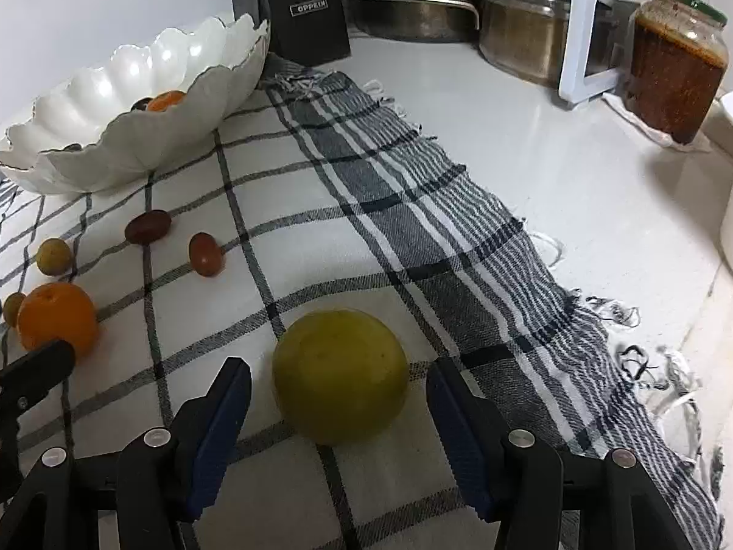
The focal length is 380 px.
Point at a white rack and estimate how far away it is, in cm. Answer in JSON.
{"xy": [601, 21], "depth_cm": 22.0}
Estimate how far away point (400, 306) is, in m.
0.168
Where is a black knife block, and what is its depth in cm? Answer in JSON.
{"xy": [310, 32], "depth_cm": 34.1}
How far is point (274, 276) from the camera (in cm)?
18.6
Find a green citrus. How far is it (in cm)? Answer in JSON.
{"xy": [340, 376], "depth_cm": 10.7}
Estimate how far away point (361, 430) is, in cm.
11.0
